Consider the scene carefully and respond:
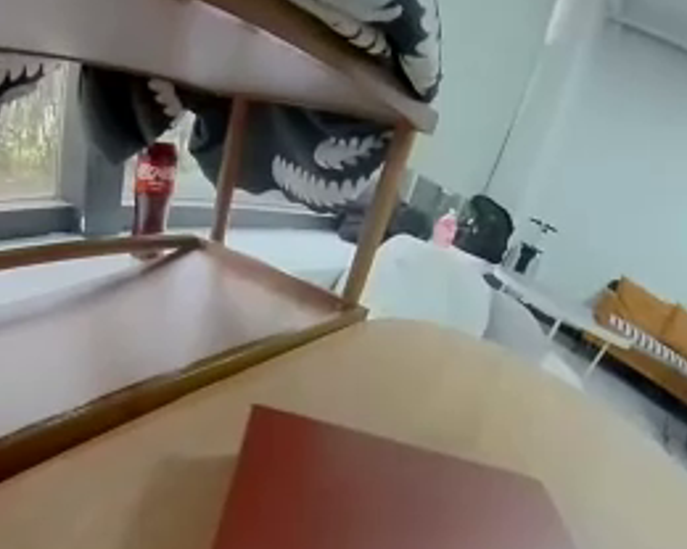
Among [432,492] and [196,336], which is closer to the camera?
[432,492]

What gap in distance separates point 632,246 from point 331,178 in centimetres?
359.3

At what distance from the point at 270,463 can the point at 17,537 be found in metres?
0.107

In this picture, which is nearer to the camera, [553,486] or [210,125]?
[553,486]

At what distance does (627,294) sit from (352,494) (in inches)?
148.55

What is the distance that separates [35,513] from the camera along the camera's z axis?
109 mm

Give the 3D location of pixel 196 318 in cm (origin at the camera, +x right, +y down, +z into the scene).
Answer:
(-14.0, 3.7, 37.0)

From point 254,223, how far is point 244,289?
69.4 centimetres

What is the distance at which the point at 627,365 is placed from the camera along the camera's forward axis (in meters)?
2.817

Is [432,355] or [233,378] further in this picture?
[432,355]

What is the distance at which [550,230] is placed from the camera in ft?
11.347

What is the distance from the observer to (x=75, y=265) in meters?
0.444

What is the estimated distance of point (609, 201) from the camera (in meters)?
3.247

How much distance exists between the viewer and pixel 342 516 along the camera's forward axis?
10.8cm

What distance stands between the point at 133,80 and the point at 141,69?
37mm

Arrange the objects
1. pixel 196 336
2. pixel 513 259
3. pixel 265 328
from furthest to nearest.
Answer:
pixel 513 259
pixel 265 328
pixel 196 336

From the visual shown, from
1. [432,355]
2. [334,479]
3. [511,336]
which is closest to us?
[334,479]

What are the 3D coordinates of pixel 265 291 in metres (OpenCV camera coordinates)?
(-0.090, 0.018, 0.472)

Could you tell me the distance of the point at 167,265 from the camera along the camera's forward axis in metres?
0.496

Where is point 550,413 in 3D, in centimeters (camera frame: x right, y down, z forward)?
(22.1, 13.0, 38.6)

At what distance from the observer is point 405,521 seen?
0.374ft

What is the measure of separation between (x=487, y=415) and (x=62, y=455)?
323 millimetres

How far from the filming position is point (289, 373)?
289mm
